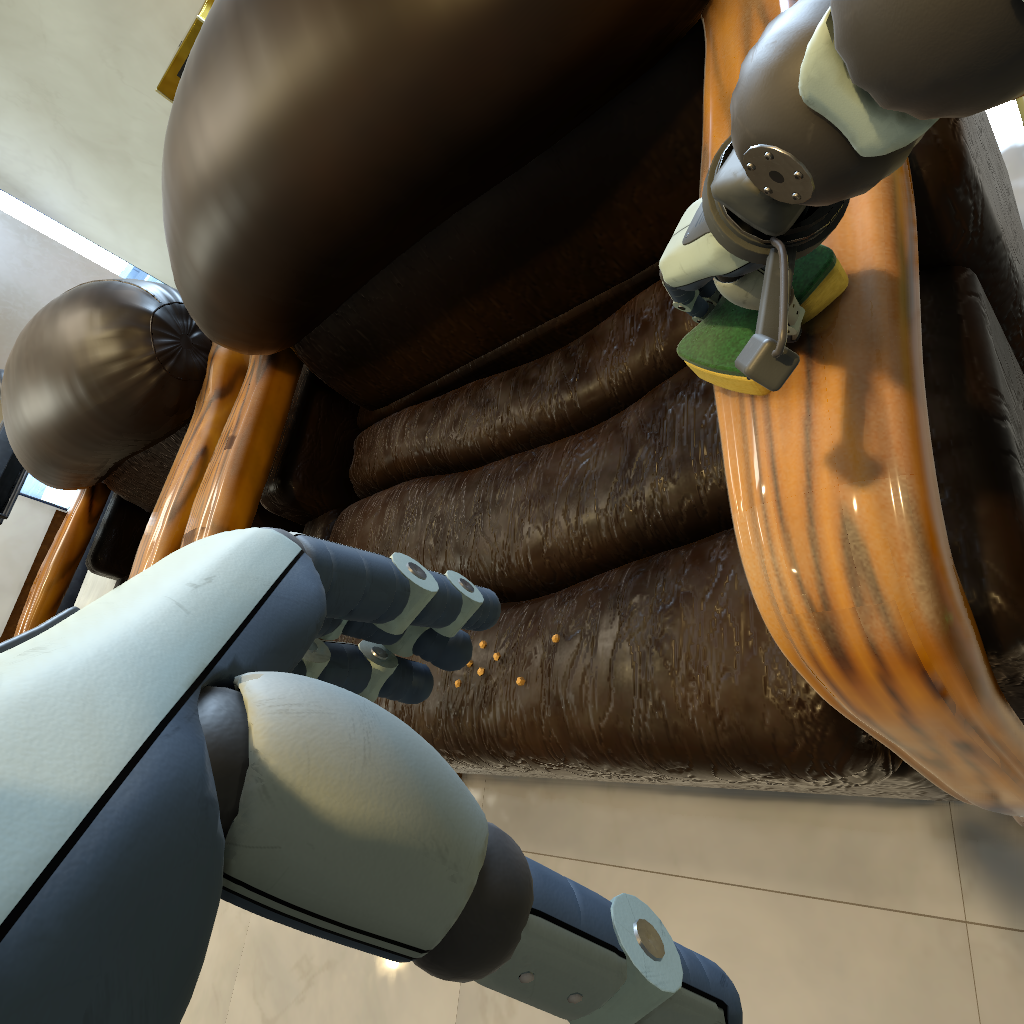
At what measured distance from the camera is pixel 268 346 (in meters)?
1.162

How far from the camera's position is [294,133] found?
0.773 meters

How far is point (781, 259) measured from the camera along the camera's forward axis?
0.951 feet

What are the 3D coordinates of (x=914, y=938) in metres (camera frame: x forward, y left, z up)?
(0.792, -0.466, -0.494)

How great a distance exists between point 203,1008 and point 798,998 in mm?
1595

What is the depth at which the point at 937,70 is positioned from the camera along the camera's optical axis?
0.574 feet

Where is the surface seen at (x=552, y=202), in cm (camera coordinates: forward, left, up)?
(88.3, -5.2, 40.0)

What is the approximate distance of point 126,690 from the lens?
0.067 m

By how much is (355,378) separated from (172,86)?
3.191 metres

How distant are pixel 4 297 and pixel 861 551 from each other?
11.182ft

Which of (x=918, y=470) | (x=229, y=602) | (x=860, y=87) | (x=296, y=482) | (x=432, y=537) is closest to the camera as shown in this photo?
(x=229, y=602)

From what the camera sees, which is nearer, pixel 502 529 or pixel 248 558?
pixel 248 558

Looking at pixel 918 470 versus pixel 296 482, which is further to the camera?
pixel 296 482

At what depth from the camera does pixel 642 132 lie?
2.576 feet

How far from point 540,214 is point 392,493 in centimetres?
50.0

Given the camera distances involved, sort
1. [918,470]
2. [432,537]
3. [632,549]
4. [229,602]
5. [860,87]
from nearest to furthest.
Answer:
1. [229,602]
2. [860,87]
3. [918,470]
4. [632,549]
5. [432,537]

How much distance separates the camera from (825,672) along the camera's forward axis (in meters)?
0.424

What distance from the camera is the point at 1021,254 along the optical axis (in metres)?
0.767

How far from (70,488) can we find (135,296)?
81.3 centimetres

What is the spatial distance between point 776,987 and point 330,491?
1053 mm

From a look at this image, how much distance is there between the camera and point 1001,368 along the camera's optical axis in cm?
60.7

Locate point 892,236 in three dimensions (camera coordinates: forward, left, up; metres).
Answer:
(0.429, -0.239, 0.173)

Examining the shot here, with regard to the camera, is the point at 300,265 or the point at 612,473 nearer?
the point at 612,473
